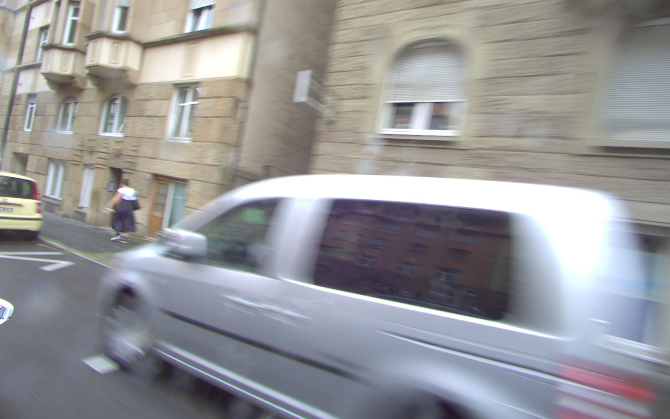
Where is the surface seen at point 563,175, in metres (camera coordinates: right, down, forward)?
(3.54, -0.66, 5.36)

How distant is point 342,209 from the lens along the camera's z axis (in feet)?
6.92

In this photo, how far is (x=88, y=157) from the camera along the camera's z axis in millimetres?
13184

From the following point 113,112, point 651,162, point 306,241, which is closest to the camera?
point 306,241

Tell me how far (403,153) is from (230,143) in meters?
5.03

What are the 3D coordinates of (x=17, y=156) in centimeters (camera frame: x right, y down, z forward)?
(-1619, -302, 1751)

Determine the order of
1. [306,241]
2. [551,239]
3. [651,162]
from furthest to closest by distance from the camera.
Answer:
[651,162]
[306,241]
[551,239]

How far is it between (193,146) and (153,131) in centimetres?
225

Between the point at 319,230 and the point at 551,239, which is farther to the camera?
the point at 319,230

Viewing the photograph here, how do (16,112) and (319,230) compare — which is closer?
(319,230)

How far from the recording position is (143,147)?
1134cm

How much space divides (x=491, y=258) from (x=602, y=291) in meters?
0.45

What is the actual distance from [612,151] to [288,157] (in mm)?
8619

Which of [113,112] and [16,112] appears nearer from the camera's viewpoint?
[113,112]

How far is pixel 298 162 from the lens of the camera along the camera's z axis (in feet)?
39.4

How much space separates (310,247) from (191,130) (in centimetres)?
1022

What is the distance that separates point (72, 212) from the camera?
13.4 meters

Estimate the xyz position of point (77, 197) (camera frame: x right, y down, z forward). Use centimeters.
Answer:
(-1005, -79, 1336)

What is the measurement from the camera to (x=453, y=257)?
5.75ft

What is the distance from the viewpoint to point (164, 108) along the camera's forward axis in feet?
35.8

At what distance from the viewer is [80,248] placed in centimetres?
800

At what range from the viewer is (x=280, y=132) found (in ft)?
36.1

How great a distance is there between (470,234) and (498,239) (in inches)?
4.9
